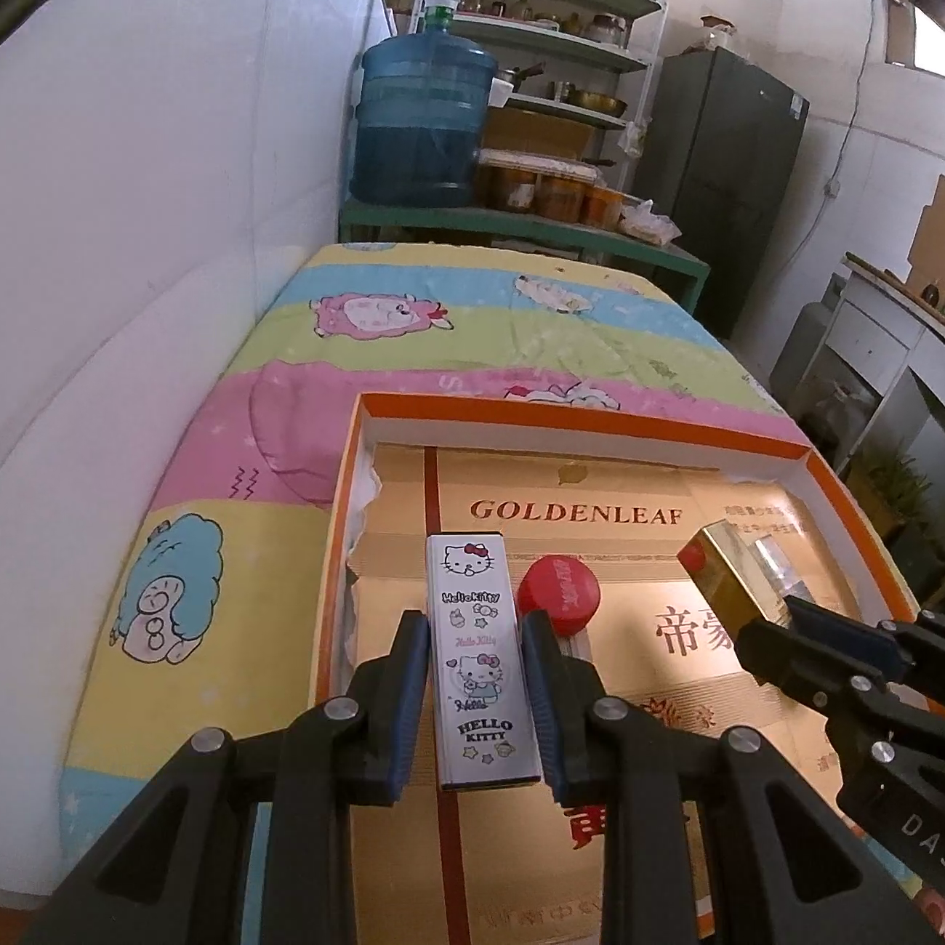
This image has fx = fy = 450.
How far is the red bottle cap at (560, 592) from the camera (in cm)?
16.9
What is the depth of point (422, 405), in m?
0.21
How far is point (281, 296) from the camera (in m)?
0.37
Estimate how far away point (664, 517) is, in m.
0.22
